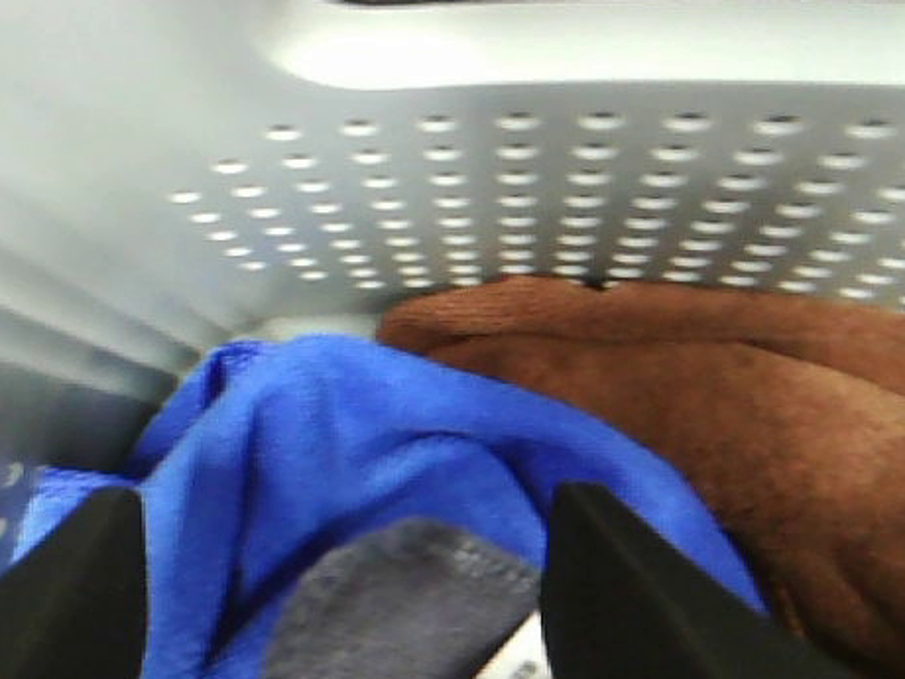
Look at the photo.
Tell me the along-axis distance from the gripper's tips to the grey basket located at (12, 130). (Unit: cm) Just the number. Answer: 2
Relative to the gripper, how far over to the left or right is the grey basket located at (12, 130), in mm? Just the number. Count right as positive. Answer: -41
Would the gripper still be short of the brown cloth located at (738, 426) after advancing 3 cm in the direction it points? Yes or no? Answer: Yes.
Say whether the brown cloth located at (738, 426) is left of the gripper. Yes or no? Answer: No.
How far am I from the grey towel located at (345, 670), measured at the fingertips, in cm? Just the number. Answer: 3
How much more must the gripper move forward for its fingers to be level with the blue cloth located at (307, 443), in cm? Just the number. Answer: 4
